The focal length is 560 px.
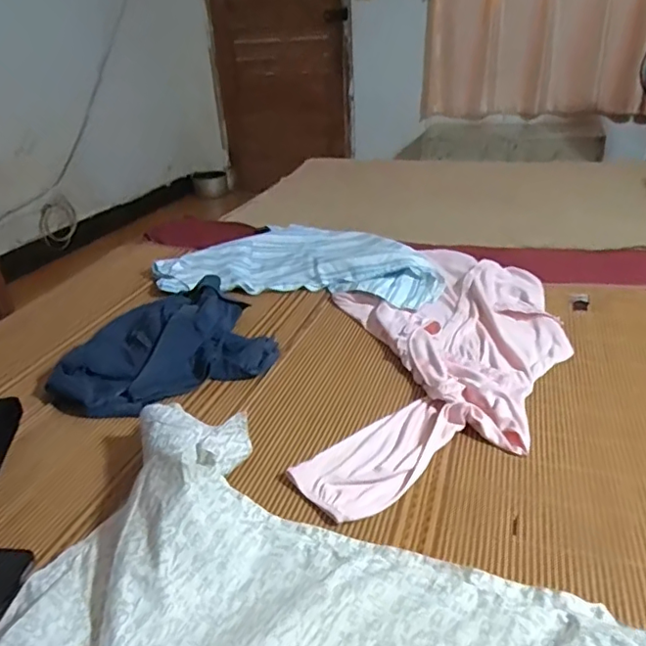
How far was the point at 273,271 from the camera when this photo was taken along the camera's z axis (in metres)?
1.210

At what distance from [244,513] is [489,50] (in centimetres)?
260.1

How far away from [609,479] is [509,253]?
0.756 meters

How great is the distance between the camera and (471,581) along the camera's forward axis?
53.0cm

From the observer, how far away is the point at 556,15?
7.993 ft

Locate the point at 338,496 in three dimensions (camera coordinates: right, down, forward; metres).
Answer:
(0.018, 0.202, 0.651)

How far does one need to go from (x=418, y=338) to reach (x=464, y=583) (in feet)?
1.543

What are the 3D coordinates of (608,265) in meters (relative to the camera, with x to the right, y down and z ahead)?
(0.626, -0.126, 1.230)

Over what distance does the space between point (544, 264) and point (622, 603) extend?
32.87 inches

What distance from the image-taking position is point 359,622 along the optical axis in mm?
500

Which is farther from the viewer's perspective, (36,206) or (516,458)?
(36,206)

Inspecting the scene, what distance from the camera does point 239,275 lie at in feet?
3.895

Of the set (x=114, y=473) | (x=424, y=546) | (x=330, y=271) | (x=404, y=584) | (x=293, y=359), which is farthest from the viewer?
(x=330, y=271)

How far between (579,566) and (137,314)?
2.557 ft

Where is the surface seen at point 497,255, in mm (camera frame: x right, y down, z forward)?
(417, -160, 1339)

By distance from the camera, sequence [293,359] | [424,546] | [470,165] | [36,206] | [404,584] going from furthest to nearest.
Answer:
[36,206]
[470,165]
[293,359]
[424,546]
[404,584]

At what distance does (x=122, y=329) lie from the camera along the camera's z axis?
0.979 meters

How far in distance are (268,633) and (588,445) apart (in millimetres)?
482

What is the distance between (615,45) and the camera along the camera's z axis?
2431 millimetres

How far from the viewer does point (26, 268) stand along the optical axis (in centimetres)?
238.7

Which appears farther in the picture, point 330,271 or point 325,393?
point 330,271

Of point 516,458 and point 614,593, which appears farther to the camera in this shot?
point 516,458

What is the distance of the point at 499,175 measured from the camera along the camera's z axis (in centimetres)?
185.6
